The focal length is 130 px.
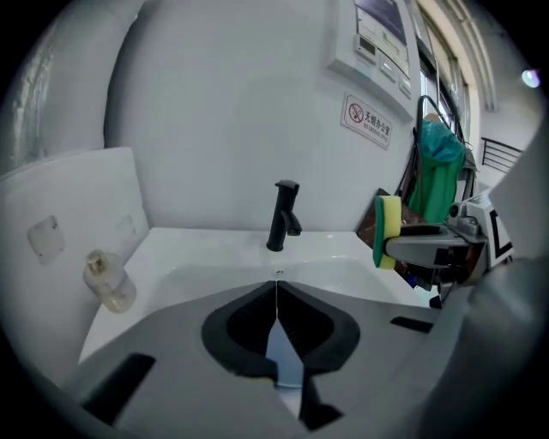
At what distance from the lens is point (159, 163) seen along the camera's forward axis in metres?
0.251

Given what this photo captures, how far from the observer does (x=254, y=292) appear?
8.7cm

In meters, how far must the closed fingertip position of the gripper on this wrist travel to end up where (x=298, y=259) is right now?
0.221

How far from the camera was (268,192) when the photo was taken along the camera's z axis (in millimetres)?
362

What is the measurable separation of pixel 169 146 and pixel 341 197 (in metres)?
0.538

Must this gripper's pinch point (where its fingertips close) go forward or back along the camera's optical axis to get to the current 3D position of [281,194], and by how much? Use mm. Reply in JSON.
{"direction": "forward", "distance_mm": 156}

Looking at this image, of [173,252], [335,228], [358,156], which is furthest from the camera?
[335,228]

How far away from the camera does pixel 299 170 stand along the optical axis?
354 millimetres

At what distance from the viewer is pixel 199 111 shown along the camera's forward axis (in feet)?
0.755

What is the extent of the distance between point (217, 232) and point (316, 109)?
1.439 feet

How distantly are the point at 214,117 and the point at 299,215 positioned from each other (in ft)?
1.207

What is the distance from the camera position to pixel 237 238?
33.2 centimetres

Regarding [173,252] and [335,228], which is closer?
[173,252]

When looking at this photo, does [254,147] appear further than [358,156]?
No

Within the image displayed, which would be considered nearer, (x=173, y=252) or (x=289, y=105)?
(x=173, y=252)

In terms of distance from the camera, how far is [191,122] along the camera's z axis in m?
0.237

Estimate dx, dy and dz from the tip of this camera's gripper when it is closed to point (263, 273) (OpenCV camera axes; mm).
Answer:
(-35, 77, 183)

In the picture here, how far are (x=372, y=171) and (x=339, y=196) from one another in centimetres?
17.7

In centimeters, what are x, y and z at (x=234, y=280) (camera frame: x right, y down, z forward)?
(-9.4, 14.5, 27.9)

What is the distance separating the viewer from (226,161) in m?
0.301

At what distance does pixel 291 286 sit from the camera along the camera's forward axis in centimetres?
9.8

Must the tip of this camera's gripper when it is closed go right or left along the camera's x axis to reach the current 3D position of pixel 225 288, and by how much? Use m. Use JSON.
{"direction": "left", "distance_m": 0.127}

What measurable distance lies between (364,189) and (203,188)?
1.759ft

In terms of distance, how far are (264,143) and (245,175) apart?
0.096 metres

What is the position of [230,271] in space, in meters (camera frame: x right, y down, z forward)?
(-0.100, 0.117, 0.269)

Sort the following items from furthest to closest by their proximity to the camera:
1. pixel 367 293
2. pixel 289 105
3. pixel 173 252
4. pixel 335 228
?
pixel 335 228 > pixel 367 293 > pixel 289 105 > pixel 173 252

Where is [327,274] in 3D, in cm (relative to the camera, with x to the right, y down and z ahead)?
(15.3, 16.4, 34.7)
